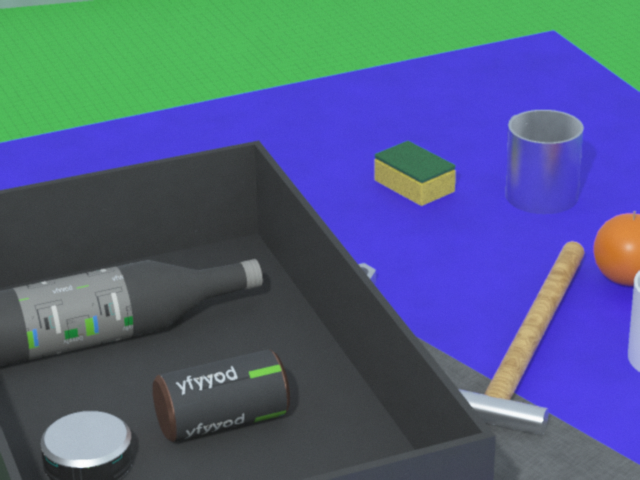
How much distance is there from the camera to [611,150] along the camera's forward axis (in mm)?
2206

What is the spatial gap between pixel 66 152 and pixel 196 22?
2.37m

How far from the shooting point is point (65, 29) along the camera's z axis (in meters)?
4.52

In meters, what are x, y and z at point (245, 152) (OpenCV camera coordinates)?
(-0.084, -0.099, 1.974)

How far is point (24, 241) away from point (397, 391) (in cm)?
48.6

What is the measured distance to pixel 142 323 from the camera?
1816 millimetres

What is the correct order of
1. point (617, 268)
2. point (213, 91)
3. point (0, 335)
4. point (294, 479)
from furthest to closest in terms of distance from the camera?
1. point (213, 91)
2. point (617, 268)
3. point (0, 335)
4. point (294, 479)

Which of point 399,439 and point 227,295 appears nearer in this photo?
point 399,439

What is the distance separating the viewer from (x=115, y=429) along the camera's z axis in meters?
1.65

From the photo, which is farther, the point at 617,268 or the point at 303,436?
the point at 617,268

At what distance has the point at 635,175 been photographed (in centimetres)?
214.9

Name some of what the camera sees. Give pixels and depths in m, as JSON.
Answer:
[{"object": "sponge", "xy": [414, 172], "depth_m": 2.085}, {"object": "bottle", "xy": [108, 305], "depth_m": 1.796}]

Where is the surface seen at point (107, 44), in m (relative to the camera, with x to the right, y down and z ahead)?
(-0.540, -0.497, 4.432)

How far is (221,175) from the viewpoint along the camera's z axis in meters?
1.98

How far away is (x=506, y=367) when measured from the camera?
1.75m

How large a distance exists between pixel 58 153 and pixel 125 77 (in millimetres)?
2066

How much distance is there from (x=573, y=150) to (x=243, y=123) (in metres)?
0.47

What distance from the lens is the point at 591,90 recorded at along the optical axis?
2356 millimetres
